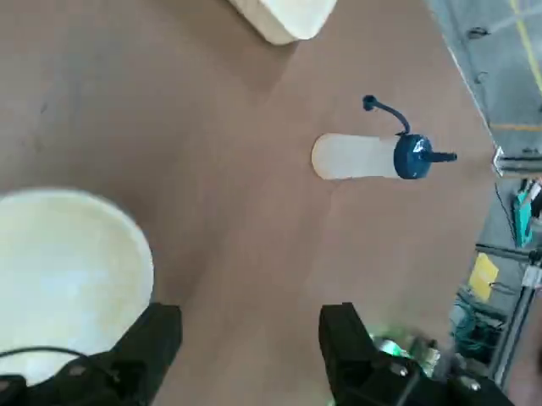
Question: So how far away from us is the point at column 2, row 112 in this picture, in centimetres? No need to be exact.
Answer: 29

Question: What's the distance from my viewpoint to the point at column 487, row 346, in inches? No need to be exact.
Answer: 87

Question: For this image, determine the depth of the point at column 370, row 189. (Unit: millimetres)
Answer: 579

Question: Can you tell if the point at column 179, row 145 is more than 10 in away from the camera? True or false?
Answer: True

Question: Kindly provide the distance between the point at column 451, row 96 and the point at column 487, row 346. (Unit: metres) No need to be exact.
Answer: 2.19

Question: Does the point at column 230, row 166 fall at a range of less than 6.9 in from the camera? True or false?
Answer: False

